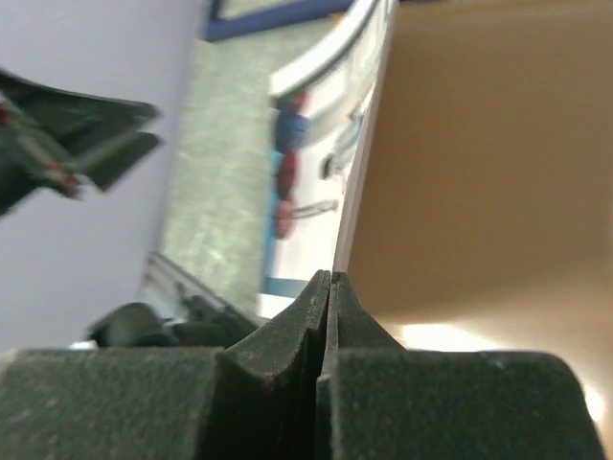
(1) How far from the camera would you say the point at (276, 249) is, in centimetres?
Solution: Approx. 49.8 cm
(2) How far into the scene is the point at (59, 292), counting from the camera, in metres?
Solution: Approx. 0.712 m
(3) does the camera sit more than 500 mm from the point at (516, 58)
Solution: No
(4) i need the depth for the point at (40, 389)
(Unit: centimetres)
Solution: Approx. 3.4 cm
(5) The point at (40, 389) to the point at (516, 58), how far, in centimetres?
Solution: Approx. 35.1 cm
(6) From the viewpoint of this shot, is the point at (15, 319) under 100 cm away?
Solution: Yes
